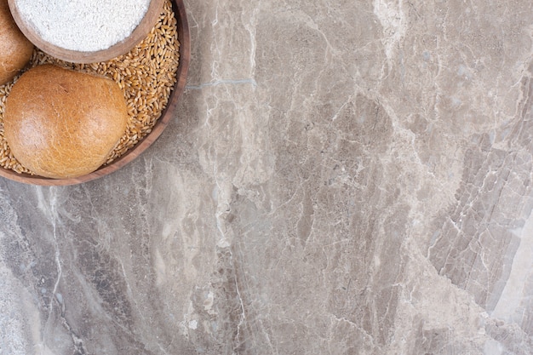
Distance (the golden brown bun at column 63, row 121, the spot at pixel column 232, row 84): 13.5 cm
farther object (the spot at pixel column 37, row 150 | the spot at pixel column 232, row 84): the spot at pixel column 232, row 84
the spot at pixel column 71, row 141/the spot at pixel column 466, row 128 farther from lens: the spot at pixel column 466, row 128
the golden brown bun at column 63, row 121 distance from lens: 47.3 cm
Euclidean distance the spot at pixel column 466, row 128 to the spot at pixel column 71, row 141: 28.5 cm
